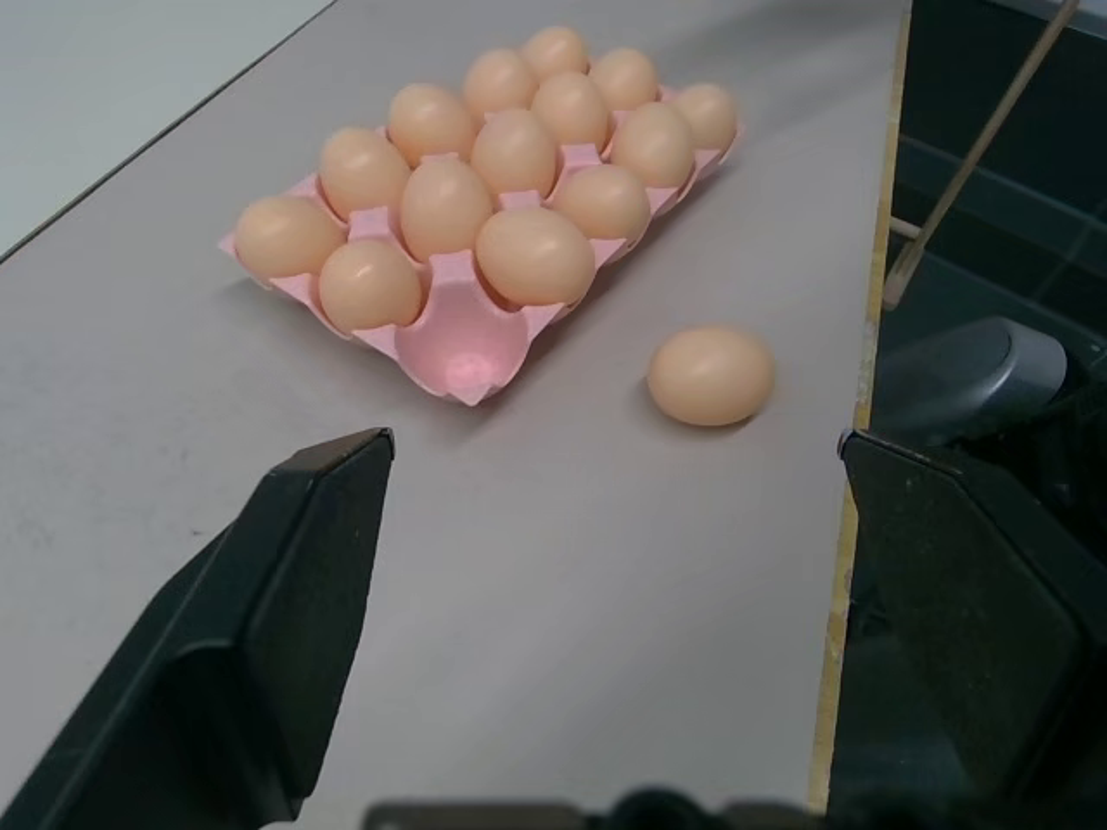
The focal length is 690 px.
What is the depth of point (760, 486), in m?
0.25
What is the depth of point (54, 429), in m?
0.25
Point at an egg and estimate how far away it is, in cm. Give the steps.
Position in the image: (713, 376)
Opposite edges: (647, 376), (774, 376)
Apparent size = 774 − 647 = 127 px
True size ≈ 4.6 cm
Depth = focal length × true size / apparent size = 690 × 4.6 / 127 = 25.0 cm
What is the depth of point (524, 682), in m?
0.21
